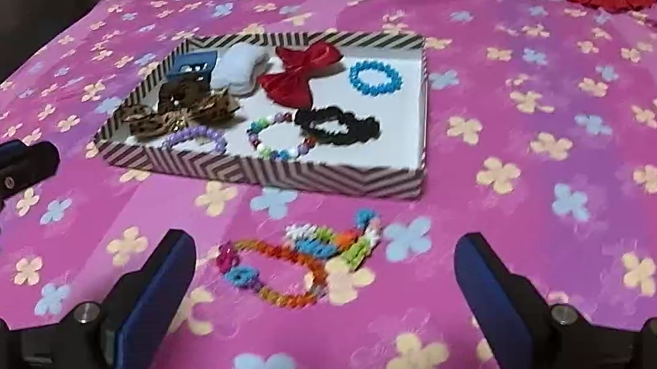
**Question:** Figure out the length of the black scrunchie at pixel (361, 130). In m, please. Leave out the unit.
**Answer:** 0.081

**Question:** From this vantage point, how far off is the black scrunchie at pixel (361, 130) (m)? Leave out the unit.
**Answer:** 0.345

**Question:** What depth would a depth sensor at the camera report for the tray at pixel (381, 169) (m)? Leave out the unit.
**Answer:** 0.272

